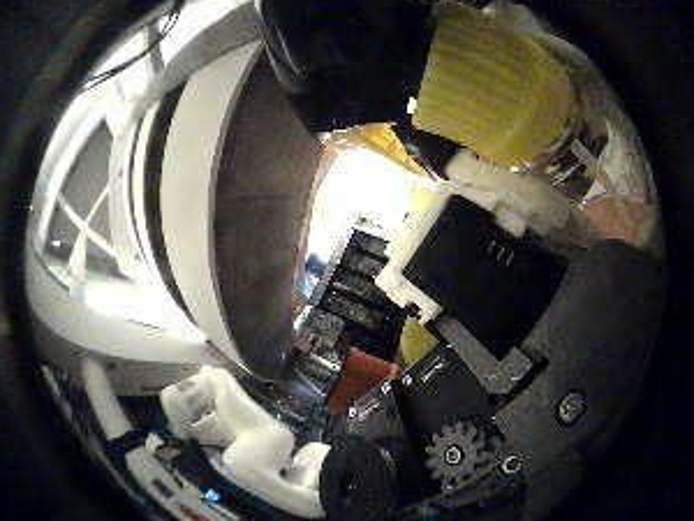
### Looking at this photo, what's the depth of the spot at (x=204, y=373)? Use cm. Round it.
The camera sees the spot at (x=204, y=373) at a depth of 27 cm.

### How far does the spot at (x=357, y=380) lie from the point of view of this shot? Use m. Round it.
From the viewpoint of this photo, the spot at (x=357, y=380) is 2.28 m away.

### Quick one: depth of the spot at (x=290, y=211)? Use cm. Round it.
The estimated depth of the spot at (x=290, y=211) from the camera is 223 cm.

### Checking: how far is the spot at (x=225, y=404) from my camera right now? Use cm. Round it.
The z-distance from the camera to the spot at (x=225, y=404) is 23 cm.

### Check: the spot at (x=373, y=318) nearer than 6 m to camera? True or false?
true

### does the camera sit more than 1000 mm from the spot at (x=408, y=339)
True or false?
false

